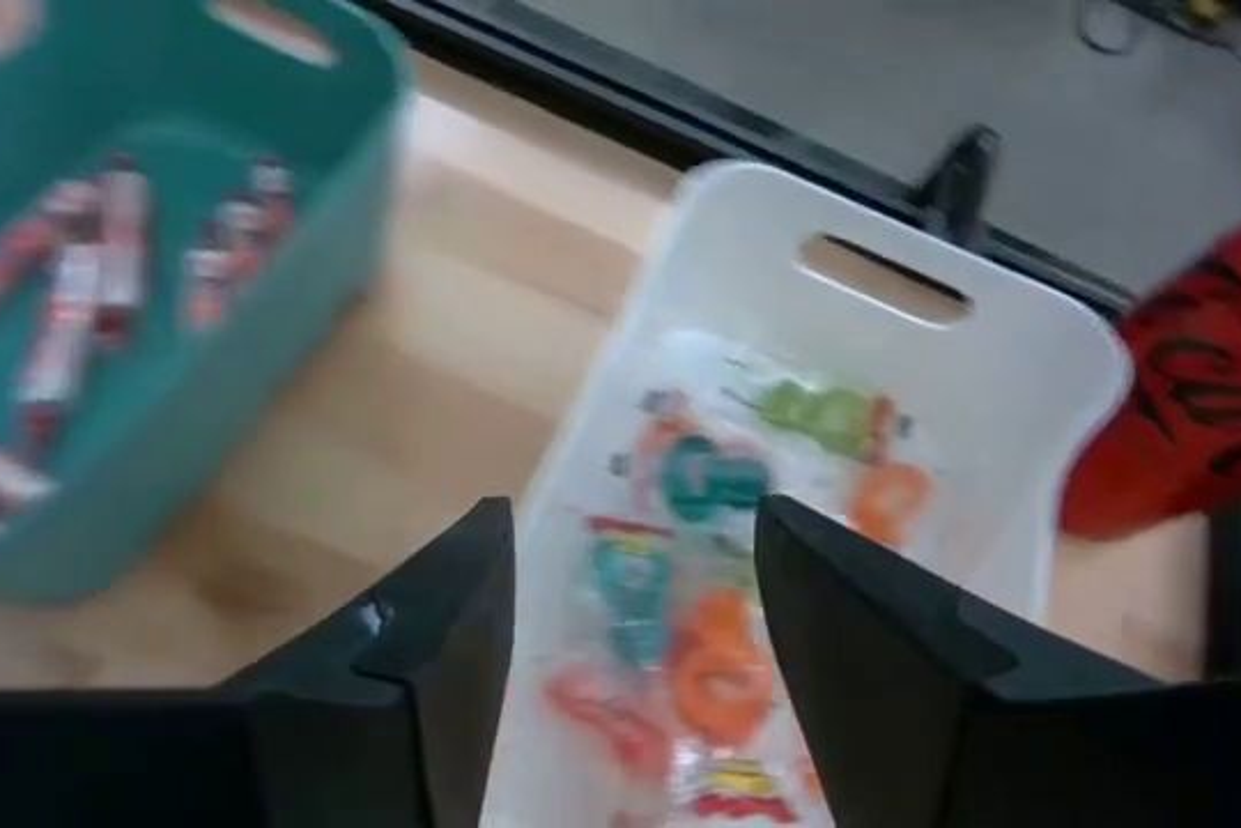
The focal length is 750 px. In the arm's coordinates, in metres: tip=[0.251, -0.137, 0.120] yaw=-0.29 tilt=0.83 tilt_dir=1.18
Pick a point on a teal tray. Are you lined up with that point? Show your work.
Teal tray: pixel (141, 79)
Where the gripper would land if lowered straight down: (580, 655)
Gap right in the image ≈ -0.167 m
Gap up in the image ≈ 0.203 m
Image right, in the arm's axes = (cos(yaw), sin(yaw)) = (cos(-0.29), sin(-0.29)) = (0.958, -0.286)
Image up, in the arm's axes = (-sin(yaw), cos(yaw)) = (0.286, 0.958)
Move = gap right × image right + gap up × image up = -0.167 × (0.958, -0.286) + 0.203 × (0.286, 0.958) = (-0.102, 0.242) m
Target = tip + move = (0.251, -0.137) + (-0.102, 0.242) = (0.149, 0.105) m
Distance to move = √((-0.102)² + 0.242²) = 0.263 m
Lined up (within 0.02 m)? 0.263 ≥ 0.02, so no
